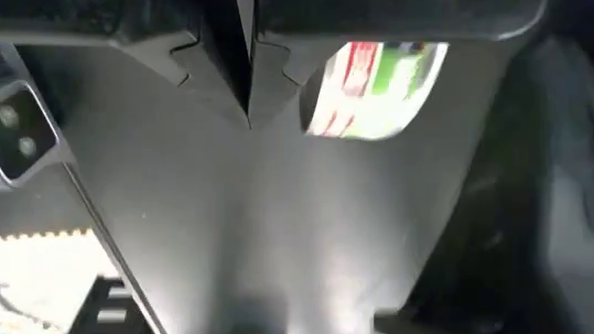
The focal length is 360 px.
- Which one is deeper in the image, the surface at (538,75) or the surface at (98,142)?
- The surface at (98,142) is further.
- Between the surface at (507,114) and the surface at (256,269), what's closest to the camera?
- The surface at (507,114) is in front.
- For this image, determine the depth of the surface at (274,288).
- Maybe 32 cm.
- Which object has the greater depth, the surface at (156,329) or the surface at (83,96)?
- The surface at (156,329), it's more distant.
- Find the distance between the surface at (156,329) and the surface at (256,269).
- Looks like 16 cm.
